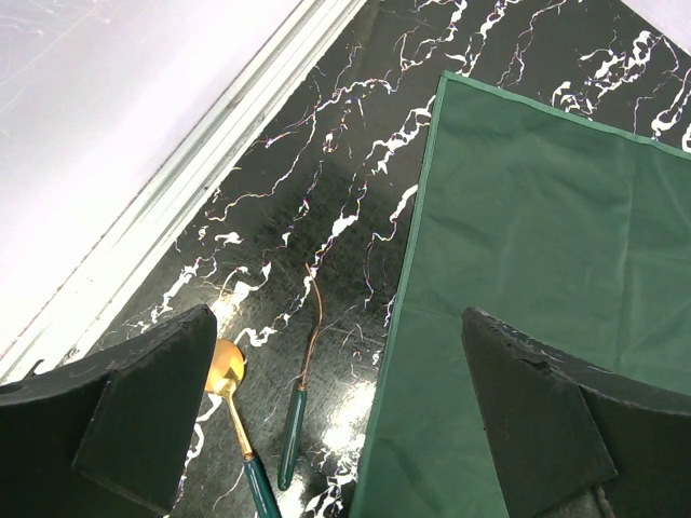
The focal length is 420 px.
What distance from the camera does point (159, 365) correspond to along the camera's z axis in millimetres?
101

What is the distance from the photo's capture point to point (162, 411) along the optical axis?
0.340 ft

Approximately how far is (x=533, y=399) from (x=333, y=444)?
0.994ft

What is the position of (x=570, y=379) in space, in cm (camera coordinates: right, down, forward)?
(4.6, 2.4, 8.6)

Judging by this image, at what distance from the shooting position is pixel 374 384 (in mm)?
378

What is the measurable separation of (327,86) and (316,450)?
335mm

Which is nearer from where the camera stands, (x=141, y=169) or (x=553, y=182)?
(x=141, y=169)

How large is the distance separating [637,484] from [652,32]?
0.59m

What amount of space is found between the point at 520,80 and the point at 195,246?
368 millimetres

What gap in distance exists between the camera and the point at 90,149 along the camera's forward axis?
11.74 inches

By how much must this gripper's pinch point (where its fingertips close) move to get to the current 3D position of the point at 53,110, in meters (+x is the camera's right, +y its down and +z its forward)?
(-0.172, -0.110, 0.097)

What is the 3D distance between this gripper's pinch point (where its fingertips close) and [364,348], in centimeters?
23.9

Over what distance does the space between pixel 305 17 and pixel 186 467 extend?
427 millimetres

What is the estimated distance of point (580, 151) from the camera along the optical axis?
436 millimetres

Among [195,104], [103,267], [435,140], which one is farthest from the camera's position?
[435,140]

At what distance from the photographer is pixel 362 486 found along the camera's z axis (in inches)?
14.40

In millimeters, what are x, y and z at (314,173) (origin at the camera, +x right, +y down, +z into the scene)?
(-30, -84, 392)

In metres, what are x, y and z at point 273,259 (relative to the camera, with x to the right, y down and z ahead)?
(-0.066, -0.003, 0.377)

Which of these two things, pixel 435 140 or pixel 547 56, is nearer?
pixel 435 140

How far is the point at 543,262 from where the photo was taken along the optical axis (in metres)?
0.42

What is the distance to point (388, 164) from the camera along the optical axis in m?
0.40

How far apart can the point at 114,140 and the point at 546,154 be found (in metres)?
0.40

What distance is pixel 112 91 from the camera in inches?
11.08

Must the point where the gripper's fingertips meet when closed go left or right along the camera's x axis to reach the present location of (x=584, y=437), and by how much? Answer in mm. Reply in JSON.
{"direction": "right", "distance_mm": 46}

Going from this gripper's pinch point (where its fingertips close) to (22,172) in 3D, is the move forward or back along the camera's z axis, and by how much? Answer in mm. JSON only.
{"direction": "forward", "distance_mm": 106}

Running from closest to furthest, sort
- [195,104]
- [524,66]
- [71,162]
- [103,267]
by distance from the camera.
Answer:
[71,162] < [103,267] < [195,104] < [524,66]

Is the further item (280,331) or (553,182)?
(553,182)
